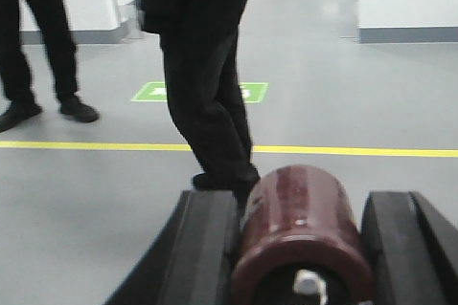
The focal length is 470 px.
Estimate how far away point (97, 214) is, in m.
1.76
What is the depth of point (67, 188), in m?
1.92
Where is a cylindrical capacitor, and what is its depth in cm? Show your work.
Pixel: (303, 274)
Endpoints: (240, 253), (362, 253)
Size in the image = 362 - 240 = 122 px
Actual size ≈ 2.4 cm
Distance from the camera = focal length × actual size / size in the image = 470 × 2.4 / 122 = 9.2 cm
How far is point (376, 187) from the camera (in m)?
1.83
